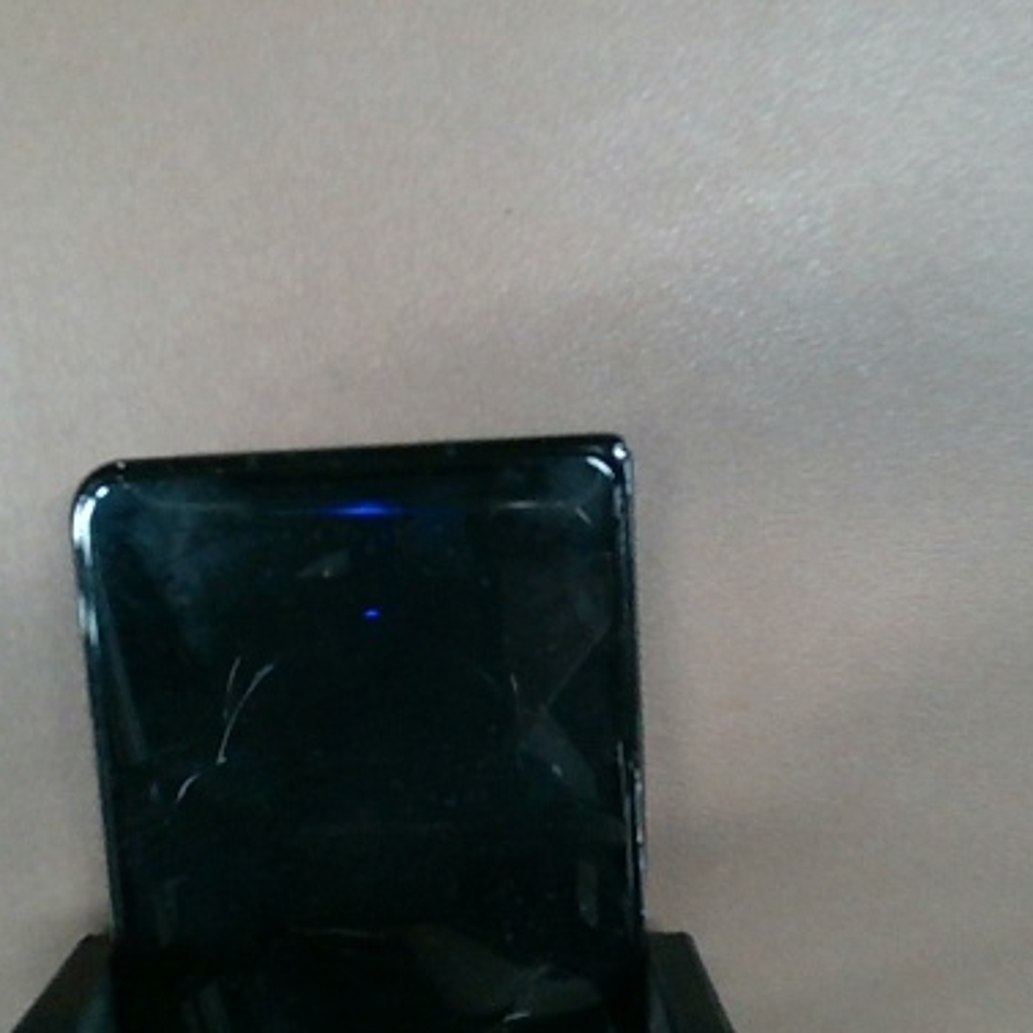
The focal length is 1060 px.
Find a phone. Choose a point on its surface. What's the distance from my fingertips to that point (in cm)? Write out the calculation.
Where the fingertips would meet: at (390, 972), depth ≈ 16.4 cm
Phone: at (359, 657), depth ≈ 13.5 cm
Ahead = object depth − fingertip depth = 13.5 − 16.4 = -2.9 cm
Right of the fingertips ≈ -0.2 cm
Down from the fingertips ≈ -5.1 cm
Total distance = √(ahead² + right² + down²) = √((-2.9)² + (-0.2)² + (-5.1)²) = 5.9 cm
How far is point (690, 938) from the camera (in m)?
0.148
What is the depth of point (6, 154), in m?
0.132
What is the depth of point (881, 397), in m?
0.144
